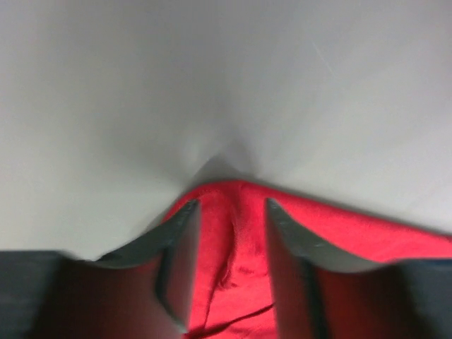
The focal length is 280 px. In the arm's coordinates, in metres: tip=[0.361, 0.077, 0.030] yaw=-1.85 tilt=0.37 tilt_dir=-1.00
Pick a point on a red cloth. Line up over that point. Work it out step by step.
Red cloth: at (233, 304)
Going straight down, the gripper lands at: (227, 195)
Gap right in the image ≈ 0.003 m
Gap up in the image ≈ -0.117 m
Image right, in the arm's axes = (cos(yaw), sin(yaw)) = (cos(-1.85), sin(-1.85)) = (-0.276, -0.961)
Image up, in the arm's axes = (-sin(yaw), cos(yaw)) = (0.961, -0.276)
Move = gap right × image right + gap up × image up = 0.003 × (-0.276, -0.961) + (-0.117) × (0.961, -0.276) = (-0.113, 0.029) m
Goal = tip + move = (0.361, 0.077) + (-0.113, 0.029) = (0.248, 0.106) m
Length of the move = √((-0.113)² + 0.029²) = 0.117 m
Lined up already (within 0.02 m)? 0.117 ≥ 0.02, so no
